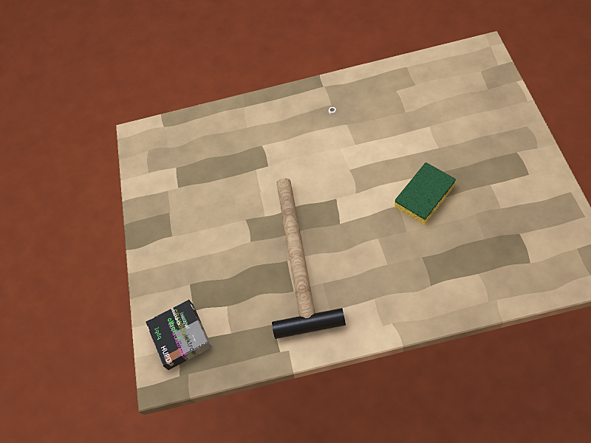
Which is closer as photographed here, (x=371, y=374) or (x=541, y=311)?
(x=541, y=311)

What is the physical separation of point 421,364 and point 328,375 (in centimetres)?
27.9

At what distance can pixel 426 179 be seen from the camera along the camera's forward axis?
0.973m

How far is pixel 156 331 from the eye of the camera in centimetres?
90.2

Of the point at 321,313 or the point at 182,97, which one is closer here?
the point at 321,313

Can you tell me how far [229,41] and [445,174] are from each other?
66.78 inches

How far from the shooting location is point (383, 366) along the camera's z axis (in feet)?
5.713

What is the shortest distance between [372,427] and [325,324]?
0.914 metres

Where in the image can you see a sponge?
(425, 193)

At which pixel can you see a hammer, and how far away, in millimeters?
(300, 277), 917 millimeters

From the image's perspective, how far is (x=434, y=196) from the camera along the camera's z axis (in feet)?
3.137

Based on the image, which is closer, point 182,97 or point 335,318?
point 335,318

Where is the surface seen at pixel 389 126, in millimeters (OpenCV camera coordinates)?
(172, -173, 1061)

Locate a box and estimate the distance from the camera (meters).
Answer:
(178, 334), 0.895 meters

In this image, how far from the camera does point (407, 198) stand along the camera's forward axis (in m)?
0.960

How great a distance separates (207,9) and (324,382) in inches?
66.26

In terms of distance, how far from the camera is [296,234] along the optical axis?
955 mm

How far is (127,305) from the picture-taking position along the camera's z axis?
1.934 m

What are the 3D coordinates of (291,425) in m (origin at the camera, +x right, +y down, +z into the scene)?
(-0.012, 0.595, 1.694)

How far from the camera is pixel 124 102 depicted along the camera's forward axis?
2349 mm
